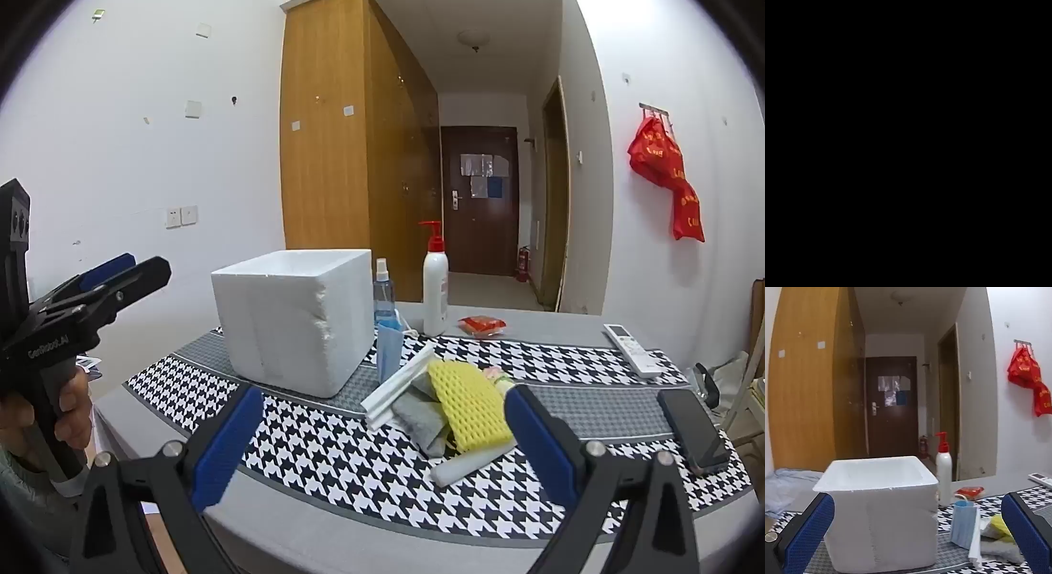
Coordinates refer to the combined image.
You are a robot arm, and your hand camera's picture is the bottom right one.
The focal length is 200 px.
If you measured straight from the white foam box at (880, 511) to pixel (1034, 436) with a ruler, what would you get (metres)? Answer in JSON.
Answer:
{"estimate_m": 1.73}
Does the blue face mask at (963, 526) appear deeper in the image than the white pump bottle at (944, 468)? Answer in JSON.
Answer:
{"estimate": false}
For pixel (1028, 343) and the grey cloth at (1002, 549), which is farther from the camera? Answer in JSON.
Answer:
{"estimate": "pixel (1028, 343)"}
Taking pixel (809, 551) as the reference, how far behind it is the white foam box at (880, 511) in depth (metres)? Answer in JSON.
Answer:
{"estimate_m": 0.19}
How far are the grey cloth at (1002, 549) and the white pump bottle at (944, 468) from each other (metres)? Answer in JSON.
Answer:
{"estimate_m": 0.26}
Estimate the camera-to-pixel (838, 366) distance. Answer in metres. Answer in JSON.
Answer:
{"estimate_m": 1.58}
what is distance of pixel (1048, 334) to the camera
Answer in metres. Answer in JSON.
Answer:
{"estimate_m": 1.46}
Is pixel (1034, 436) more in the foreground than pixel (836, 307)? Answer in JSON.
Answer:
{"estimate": false}
